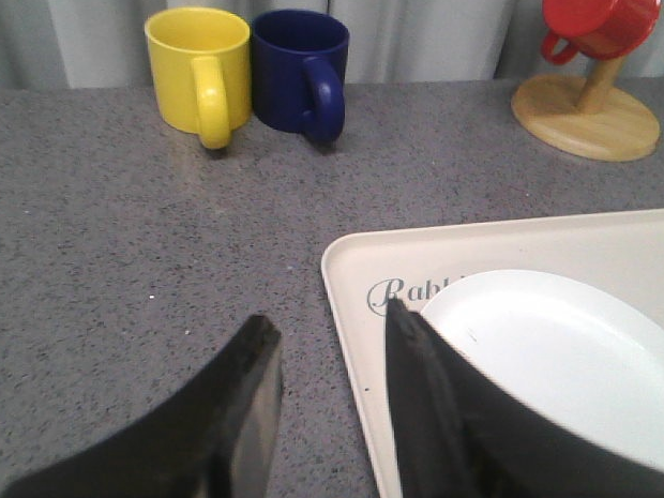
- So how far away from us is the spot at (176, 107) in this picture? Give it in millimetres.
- 470mm
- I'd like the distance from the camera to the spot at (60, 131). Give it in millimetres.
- 473mm
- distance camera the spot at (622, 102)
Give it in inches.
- 22.3in
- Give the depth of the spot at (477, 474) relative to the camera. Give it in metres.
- 0.070m
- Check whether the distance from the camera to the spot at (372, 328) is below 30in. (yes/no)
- yes
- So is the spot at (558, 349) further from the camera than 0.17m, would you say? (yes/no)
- yes
